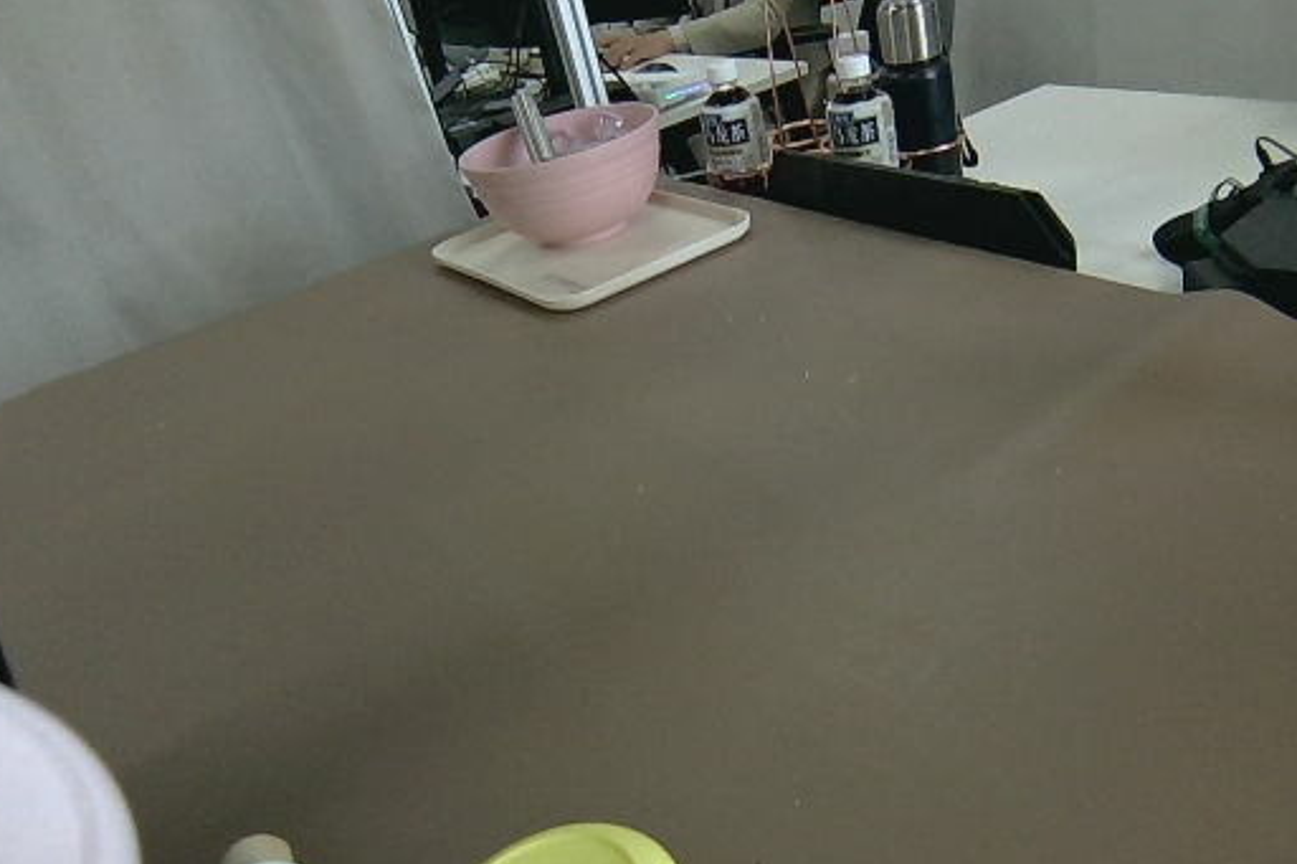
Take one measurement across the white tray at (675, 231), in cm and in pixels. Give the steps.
Real size ~ 26.5 cm
Edge pixels: (474, 277), (748, 225)
Size in pixels = sqrt((748 - 474)**2 + (277 - 225)**2) = 279 px
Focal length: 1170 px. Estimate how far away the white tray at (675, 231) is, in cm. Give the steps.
Distance = focal length * real size / size in pixels = 1170 * 26.5 / 279 = 111.1 cm
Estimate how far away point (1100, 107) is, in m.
1.54
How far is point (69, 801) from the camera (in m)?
0.13
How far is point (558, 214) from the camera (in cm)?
110.8
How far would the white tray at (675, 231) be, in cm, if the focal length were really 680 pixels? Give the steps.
Distance = focal length * real size / size in pixels = 680 * 26.5 / 279 = 64.6 cm
